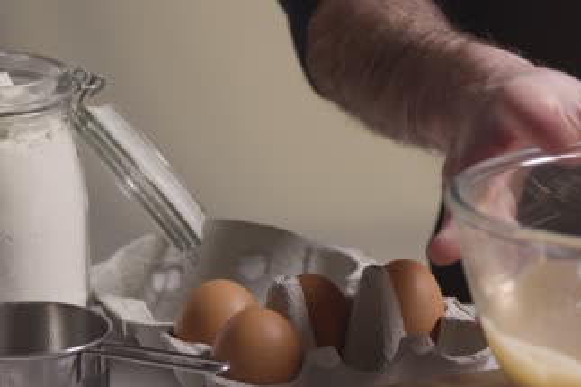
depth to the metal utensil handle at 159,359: 1134 millimeters
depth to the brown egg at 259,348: 1132 millimeters
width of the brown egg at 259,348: 46 millimeters
